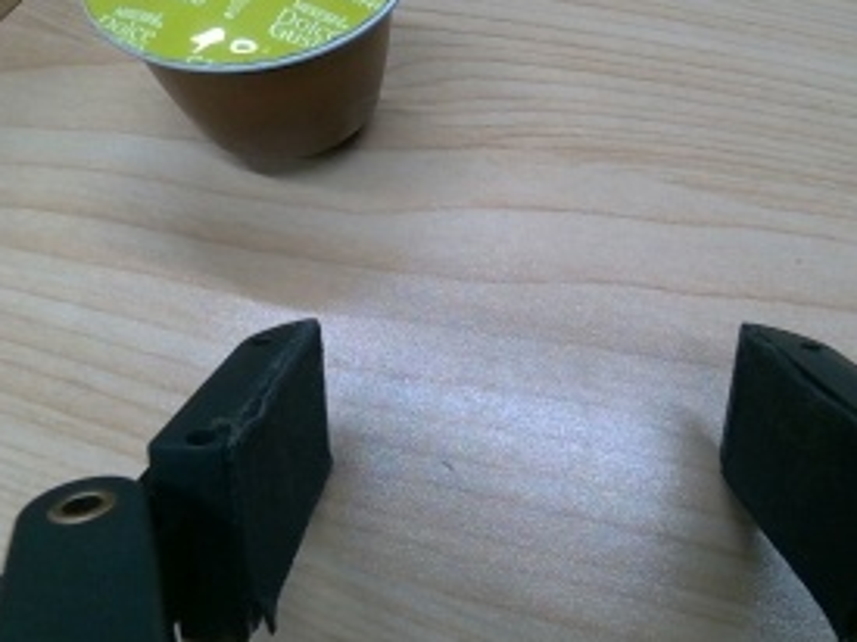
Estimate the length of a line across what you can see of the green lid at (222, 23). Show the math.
Physical size ≈ 4.2 cm
Edge pixels: (95, 23), (372, 23)
Apparent size = 372 − 95 = 277 px
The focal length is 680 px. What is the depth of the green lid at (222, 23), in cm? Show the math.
Distance = focal length × physical size ÷ apparent size = 680 × 4.2 ÷ 277 = 10.3 cm
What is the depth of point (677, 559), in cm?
9.9
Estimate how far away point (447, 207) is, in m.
0.13
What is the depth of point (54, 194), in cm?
13.1
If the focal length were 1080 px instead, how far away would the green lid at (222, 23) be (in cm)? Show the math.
Distance = focal length × physical size ÷ apparent size = 1080 × 4.2 ÷ 277 = 16.4 cm
